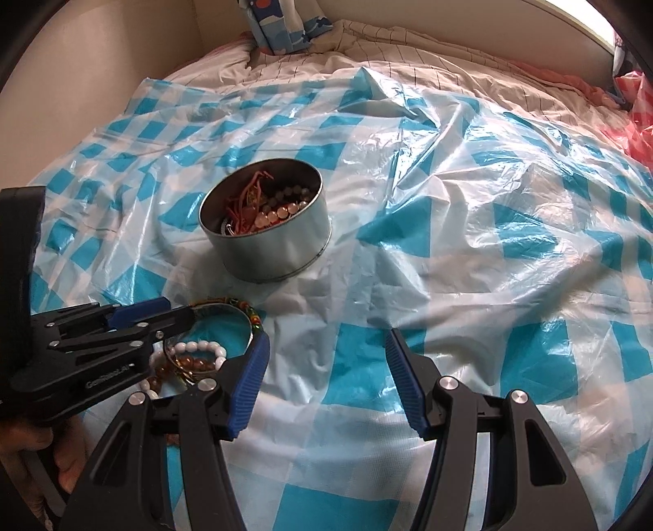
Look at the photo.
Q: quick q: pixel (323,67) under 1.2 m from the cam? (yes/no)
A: yes
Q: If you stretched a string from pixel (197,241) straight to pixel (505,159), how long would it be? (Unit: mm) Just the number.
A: 324
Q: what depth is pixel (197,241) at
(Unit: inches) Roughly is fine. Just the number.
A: 8
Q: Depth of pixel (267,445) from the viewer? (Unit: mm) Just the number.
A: 108
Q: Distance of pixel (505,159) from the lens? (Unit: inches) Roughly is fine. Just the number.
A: 8
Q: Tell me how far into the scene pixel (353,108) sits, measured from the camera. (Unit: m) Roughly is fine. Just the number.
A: 0.35
